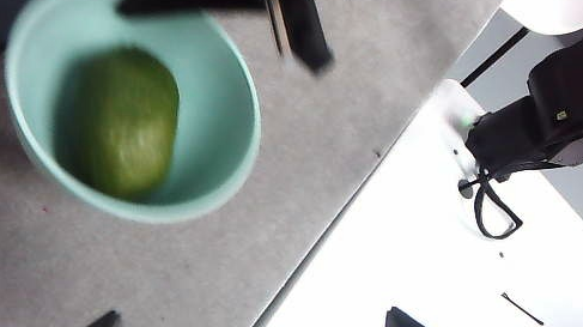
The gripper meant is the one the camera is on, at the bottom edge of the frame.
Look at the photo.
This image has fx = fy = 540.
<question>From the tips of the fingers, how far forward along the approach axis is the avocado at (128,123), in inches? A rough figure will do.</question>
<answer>about 6 in</answer>
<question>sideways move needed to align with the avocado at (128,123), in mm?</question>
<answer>65 mm left</answer>
